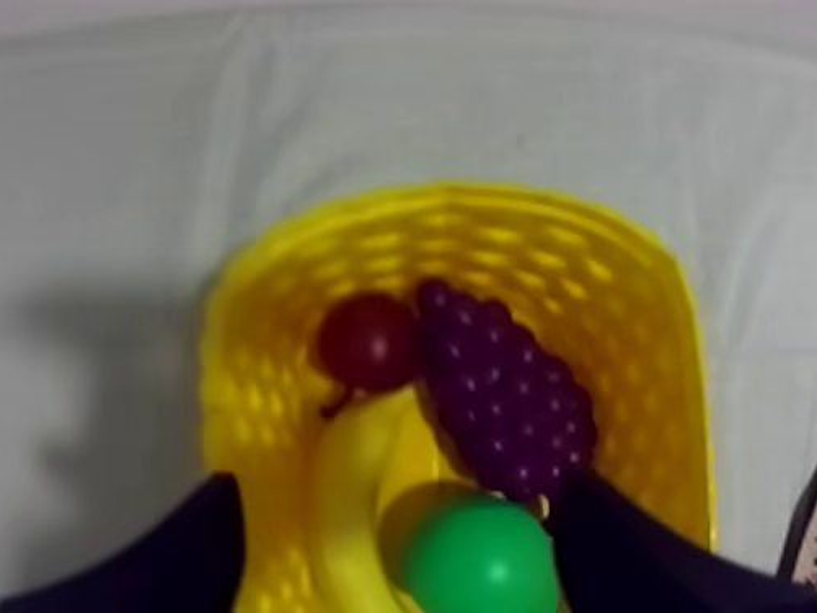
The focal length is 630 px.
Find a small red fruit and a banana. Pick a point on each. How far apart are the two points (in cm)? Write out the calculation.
Small red fruit: at (366, 339), depth ≈ 29.8 cm
Banana: at (353, 491), depth ≈ 29.3 cm
Gap across the image ≈ 7.3 cm
Depth gap = 29.8 - 29.3 = 0.5 cm
Straight-line distance = √(gap across the image² + depth gap²) = √(7.3² + 0.5²) = 7.3 cm
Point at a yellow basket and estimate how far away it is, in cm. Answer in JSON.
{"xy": [623, 294], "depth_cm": 25.3}
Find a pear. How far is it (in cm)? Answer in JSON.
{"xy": [478, 553], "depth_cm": 25.9}
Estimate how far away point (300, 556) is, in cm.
28.1
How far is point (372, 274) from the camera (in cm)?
29.6
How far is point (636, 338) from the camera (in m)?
0.254
